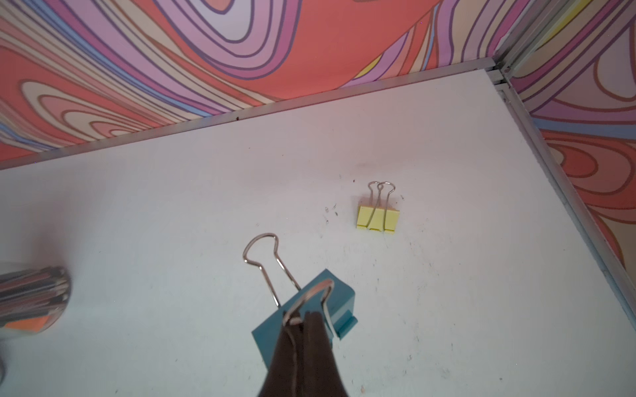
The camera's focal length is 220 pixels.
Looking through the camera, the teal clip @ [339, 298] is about 11.4 cm away.
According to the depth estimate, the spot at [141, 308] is 29.7 cm from the camera.
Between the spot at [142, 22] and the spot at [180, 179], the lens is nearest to the spot at [142, 22].
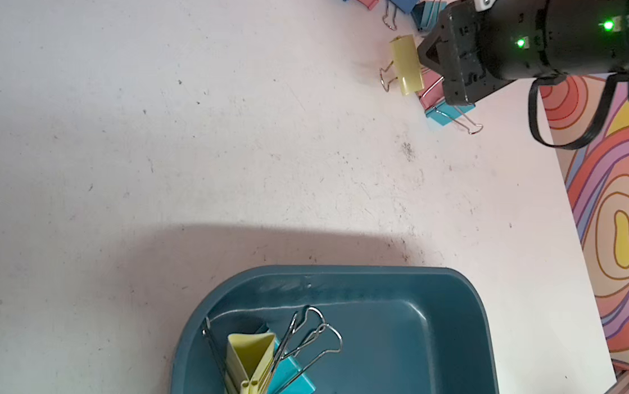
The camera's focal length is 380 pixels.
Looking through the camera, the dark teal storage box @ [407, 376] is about 32.1 cm away.
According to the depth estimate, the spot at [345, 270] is 24.5 cm from the camera.
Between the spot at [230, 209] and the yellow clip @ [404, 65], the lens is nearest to the spot at [230, 209].
